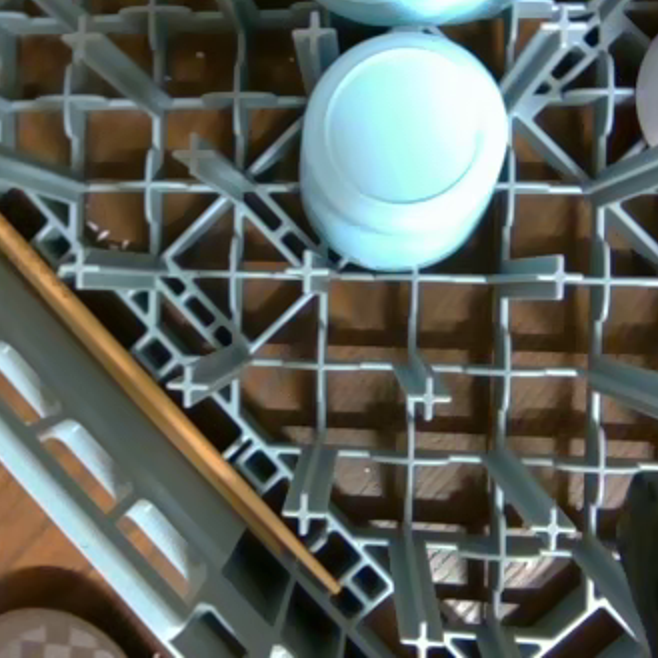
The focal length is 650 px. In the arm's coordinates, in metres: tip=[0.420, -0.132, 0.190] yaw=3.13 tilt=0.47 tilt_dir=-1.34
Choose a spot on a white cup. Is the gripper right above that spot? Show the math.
White cup: at (405, 141)
Going straight down, the gripper lands at: (344, 384)
Error right in the image ≈ 0.020 m
Error up in the image ≈ 0.080 m
Image right, in the arm's axes = (cos(yaw), sin(yaw)) = (cos(3.13), sin(3.13)) = (-1.000, 0.012)
Image up, in the arm's axes = (-sin(yaw), cos(yaw)) = (-0.012, -1.000)
Move = error right · image right + error up · image up = 0.020 · (-1.000, 0.012) + 0.080 · (-0.012, -1.000) = (-0.021, -0.080) m
Goal = tip + move = (0.420, -0.132) + (-0.021, -0.080) = (0.399, -0.212) m
Distance to move = √((-0.021)² + (-0.080)²) = 0.083 m
Lined up (within 0.02 m)? 0.083 ≥ 0.02, so no
